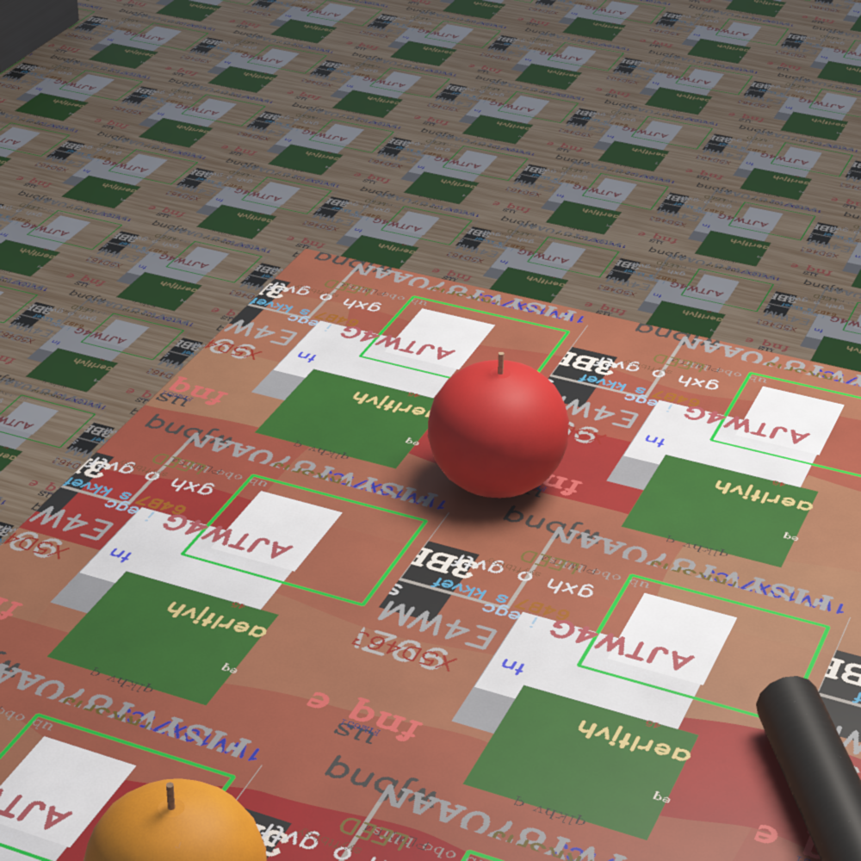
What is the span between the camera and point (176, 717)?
2.715 feet

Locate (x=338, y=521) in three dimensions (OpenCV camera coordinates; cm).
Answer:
(-4.1, 4.0, 93.9)

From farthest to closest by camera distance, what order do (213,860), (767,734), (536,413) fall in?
1. (536,413)
2. (767,734)
3. (213,860)

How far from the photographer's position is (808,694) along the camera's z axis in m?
0.807

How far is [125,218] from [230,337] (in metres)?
1.501

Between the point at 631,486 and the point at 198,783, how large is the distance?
0.314 m

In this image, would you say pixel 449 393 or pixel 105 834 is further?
pixel 449 393

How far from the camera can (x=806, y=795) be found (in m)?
0.769

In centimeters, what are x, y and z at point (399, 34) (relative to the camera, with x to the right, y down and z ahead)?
(-4.4, -56.5, 302.1)

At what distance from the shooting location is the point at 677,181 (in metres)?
2.640

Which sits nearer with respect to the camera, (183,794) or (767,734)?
(183,794)

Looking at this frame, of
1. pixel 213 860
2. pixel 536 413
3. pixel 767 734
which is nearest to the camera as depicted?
pixel 213 860

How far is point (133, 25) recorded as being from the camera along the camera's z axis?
9.950ft

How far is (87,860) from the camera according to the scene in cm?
70.6

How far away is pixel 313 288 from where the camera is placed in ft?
3.660

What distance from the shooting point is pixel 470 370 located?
0.941 meters

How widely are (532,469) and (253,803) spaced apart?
217 millimetres

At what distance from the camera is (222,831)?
0.701 meters

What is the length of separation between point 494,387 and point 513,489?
0.046 m

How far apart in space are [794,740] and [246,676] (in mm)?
218

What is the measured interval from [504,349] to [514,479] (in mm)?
149

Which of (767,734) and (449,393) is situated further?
(449,393)

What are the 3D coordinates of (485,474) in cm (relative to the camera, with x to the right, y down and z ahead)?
(2.4, 1.9, 92.7)
